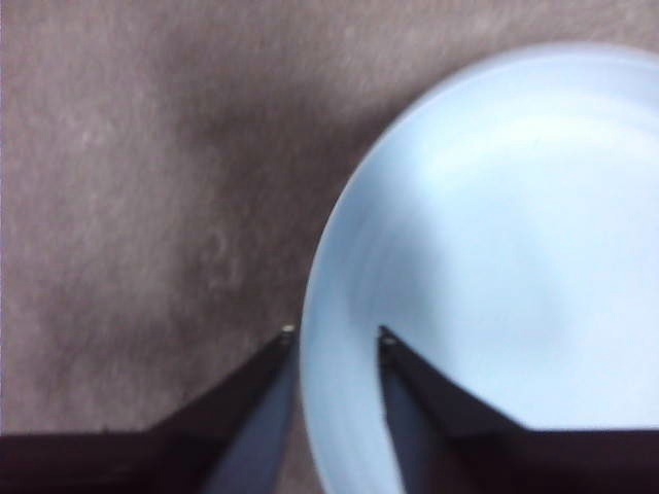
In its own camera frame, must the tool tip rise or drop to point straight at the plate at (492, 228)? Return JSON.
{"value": "up"}
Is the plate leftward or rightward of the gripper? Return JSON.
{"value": "right"}
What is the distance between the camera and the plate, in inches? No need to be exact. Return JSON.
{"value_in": 7}
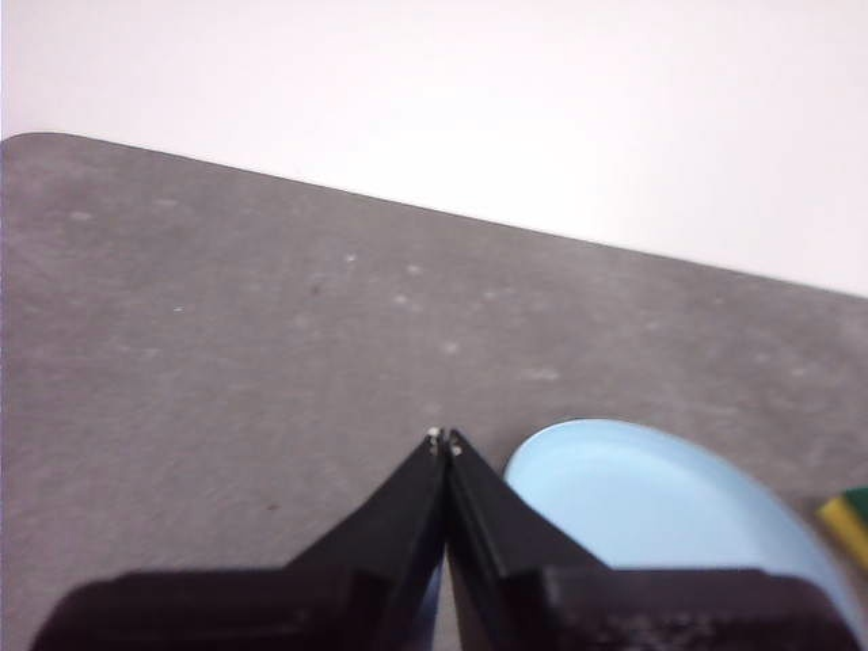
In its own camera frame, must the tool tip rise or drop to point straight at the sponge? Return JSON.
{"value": "down"}
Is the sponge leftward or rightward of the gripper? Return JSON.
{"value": "right"}
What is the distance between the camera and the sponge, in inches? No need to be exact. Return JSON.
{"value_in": 17}
